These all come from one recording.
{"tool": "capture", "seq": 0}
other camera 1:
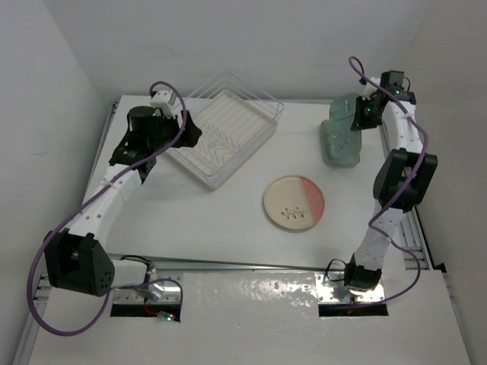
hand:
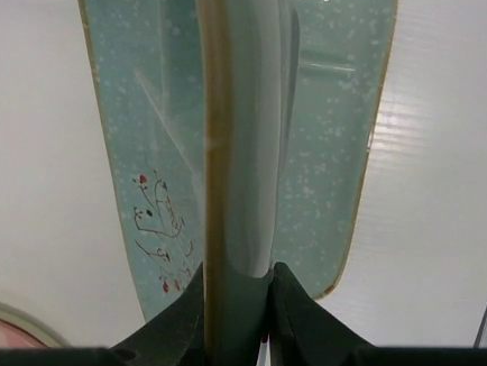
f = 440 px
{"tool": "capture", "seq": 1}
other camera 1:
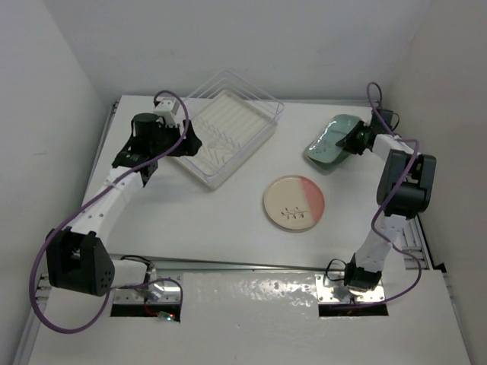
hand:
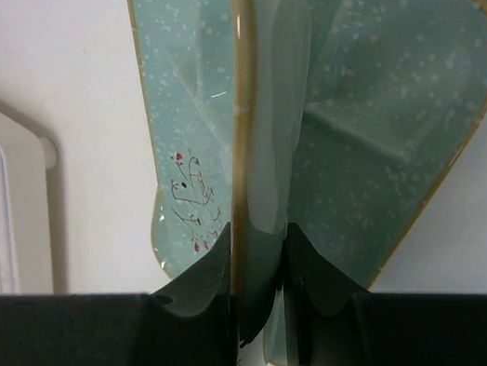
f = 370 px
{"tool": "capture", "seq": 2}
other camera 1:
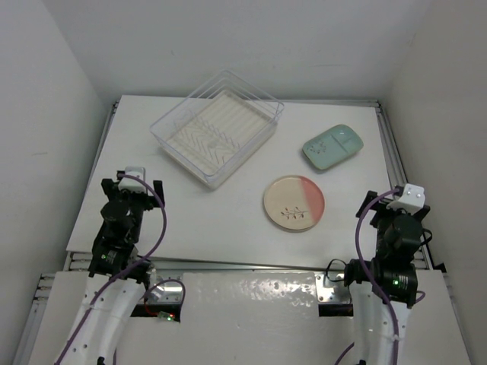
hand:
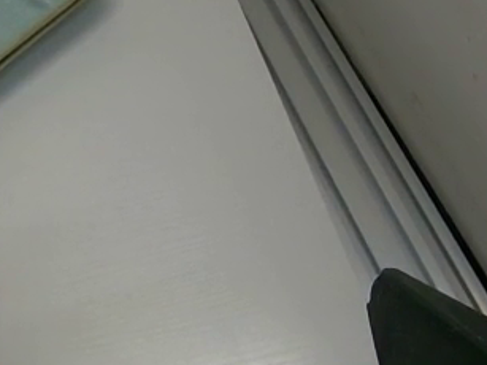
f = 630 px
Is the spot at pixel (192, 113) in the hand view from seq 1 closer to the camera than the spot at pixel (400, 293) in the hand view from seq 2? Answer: nope
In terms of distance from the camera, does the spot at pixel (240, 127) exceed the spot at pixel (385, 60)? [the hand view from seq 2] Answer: nope
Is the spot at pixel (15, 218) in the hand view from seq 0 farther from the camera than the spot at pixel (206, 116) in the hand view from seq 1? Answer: yep
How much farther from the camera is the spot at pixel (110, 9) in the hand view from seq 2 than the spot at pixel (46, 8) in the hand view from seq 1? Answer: 18.8 cm
